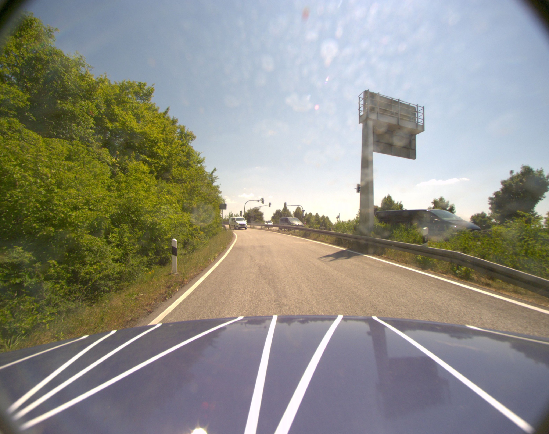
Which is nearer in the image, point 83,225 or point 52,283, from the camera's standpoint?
point 52,283

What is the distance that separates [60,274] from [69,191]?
5.45 ft

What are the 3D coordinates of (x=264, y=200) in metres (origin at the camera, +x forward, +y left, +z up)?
(42.52, 2.44, 4.05)

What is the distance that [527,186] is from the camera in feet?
70.9

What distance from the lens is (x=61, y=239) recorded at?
3.36m

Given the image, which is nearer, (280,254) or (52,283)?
(52,283)

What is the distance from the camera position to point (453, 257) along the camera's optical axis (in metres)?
5.98

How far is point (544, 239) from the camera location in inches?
204

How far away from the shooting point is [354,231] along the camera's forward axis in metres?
11.0

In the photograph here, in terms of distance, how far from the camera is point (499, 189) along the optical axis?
2292cm

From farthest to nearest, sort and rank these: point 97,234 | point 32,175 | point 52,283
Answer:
point 97,234, point 52,283, point 32,175

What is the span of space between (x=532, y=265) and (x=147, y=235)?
10.0m

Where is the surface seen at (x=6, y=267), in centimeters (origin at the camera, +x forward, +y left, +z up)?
(276, 386, -69)

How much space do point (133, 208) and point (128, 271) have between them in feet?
5.95

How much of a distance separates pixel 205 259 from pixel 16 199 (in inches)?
190

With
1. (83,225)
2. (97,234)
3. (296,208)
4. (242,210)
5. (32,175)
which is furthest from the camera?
(296,208)

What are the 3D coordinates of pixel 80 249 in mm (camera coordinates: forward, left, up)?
(3658, 3705, -573)

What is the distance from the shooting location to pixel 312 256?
27.7ft

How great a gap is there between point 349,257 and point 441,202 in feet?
144

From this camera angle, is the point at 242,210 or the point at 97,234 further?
the point at 242,210

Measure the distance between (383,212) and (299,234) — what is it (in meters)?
35.0

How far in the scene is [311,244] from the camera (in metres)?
12.0

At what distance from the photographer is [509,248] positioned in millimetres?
4825
